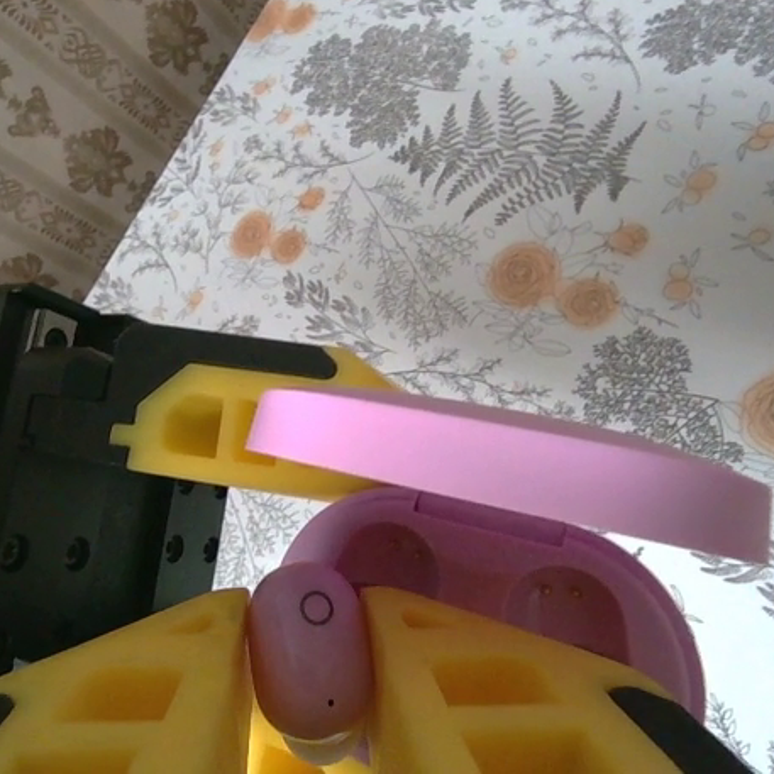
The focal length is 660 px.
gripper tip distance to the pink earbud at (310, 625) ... 14 mm
